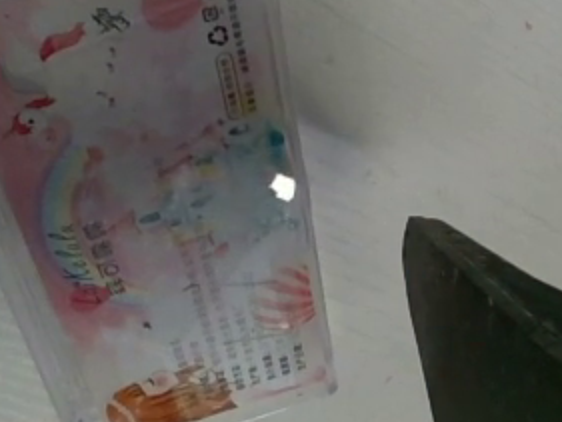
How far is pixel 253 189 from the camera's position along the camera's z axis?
156 mm

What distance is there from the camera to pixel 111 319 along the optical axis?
161 millimetres

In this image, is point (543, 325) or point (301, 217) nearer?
point (543, 325)

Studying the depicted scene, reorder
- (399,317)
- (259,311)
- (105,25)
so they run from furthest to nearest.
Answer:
(399,317) > (259,311) > (105,25)

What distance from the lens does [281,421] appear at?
21.1cm

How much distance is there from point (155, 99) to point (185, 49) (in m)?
0.01

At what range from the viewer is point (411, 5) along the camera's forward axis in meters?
0.15

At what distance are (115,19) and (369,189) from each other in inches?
2.79

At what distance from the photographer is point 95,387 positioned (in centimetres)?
17.2

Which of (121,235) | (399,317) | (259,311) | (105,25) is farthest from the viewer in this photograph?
(399,317)

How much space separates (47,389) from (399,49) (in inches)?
4.23

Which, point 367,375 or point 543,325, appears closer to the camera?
point 543,325

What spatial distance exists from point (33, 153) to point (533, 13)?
10.3 centimetres

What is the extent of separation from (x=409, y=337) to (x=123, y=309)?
0.08m

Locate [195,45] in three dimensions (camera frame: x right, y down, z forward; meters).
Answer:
(-0.015, -0.030, 0.138)

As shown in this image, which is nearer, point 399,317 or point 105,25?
point 105,25

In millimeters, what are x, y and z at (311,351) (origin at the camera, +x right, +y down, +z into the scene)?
(7, 32, 187)

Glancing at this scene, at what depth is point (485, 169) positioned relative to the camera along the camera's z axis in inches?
7.15

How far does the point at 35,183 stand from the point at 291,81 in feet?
0.17

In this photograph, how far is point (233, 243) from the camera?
16.0cm

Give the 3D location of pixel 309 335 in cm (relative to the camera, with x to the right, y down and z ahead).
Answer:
(0.6, 2.8, 18.3)

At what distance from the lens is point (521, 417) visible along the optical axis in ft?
0.32

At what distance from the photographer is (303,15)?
0.481 feet
